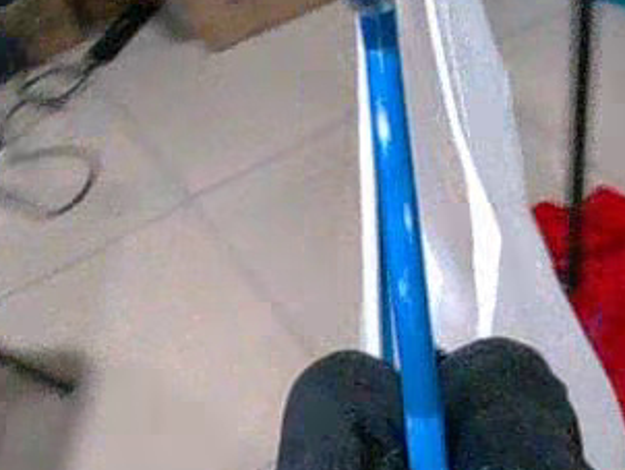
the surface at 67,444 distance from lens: 44 inches
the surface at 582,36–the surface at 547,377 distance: 29 inches
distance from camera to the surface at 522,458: 3 inches
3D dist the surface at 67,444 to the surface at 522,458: 44 inches
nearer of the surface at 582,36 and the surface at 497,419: The surface at 497,419
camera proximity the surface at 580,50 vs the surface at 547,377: The surface at 547,377
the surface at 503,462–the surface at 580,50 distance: 30 inches
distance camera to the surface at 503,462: 3 inches
